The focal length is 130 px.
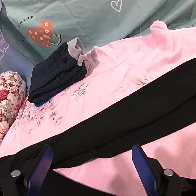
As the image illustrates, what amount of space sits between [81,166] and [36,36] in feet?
1.848

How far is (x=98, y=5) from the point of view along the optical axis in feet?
1.303

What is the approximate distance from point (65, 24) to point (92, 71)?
234 millimetres

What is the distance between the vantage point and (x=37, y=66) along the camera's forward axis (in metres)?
0.487

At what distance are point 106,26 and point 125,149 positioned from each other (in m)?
0.434

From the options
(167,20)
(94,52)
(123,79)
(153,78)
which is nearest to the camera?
(153,78)

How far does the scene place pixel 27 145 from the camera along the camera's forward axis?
1.041 feet

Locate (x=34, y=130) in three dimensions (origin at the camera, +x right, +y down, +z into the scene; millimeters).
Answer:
(-189, 94, 353)

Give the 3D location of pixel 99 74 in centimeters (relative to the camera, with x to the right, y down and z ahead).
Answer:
(0.5, -6.8, 38.3)

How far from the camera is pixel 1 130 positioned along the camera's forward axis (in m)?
0.426

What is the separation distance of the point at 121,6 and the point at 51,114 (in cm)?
43.4

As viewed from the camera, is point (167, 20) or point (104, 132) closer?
point (104, 132)

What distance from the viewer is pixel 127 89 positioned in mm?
290

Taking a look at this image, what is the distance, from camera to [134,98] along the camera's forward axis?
0.237 meters

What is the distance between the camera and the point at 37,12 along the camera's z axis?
431 mm

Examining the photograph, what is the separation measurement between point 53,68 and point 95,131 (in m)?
0.299

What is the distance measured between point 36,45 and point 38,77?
9.00 inches

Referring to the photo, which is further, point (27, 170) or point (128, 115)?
point (128, 115)

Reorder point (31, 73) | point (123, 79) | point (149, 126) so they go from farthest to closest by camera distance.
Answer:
point (31, 73)
point (123, 79)
point (149, 126)

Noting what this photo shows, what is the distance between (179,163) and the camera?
13.4 cm

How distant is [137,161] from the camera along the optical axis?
101 mm

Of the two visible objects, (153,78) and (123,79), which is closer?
(153,78)

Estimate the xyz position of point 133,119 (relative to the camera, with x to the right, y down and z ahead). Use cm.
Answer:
(5.8, 3.4, 20.8)
